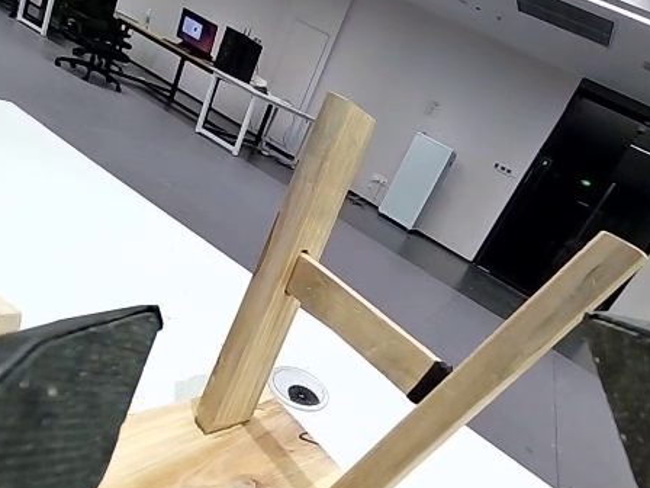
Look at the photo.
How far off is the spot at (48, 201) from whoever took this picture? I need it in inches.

About 20 in.

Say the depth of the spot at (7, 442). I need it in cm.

About 5 cm.

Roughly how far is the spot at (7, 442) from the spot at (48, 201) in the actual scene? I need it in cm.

About 53 cm.

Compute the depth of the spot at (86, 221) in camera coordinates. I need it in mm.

About 509 mm.

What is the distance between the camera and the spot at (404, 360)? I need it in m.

About 0.22 m.

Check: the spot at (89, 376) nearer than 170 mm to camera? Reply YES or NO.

YES.

